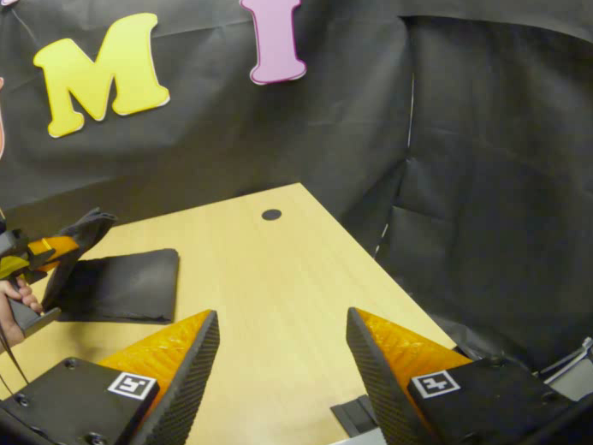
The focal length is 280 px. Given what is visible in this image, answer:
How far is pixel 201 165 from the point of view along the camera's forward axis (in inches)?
26.93

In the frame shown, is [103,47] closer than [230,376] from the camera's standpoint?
No

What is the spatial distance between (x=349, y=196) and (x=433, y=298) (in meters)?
0.617

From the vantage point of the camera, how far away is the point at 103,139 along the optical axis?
1.759 feet

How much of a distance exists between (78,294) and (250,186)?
574 mm

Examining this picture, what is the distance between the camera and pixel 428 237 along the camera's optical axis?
92.0cm

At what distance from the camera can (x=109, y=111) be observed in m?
0.507

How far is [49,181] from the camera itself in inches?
20.57

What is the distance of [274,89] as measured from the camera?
2.053 feet

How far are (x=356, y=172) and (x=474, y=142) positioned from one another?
39.0 centimetres

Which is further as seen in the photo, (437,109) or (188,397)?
(437,109)

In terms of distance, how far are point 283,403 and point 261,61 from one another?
0.781 meters

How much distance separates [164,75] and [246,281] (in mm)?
564

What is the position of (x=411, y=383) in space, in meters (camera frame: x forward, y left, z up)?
(0.073, -0.040, -0.064)

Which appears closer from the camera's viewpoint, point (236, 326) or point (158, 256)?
point (236, 326)

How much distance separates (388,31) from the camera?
0.595 metres

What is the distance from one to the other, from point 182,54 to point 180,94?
11.8 cm

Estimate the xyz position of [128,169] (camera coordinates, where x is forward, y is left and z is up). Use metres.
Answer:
(0.608, 0.438, 0.152)

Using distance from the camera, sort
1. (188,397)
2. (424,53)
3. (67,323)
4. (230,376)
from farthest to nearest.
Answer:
1. (424,53)
2. (67,323)
3. (230,376)
4. (188,397)

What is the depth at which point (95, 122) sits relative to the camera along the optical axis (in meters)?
0.505

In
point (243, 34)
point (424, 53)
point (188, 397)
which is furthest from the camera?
point (424, 53)

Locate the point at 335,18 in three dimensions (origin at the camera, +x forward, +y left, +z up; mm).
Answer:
(544, -116, 625)

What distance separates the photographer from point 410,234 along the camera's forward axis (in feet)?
3.206
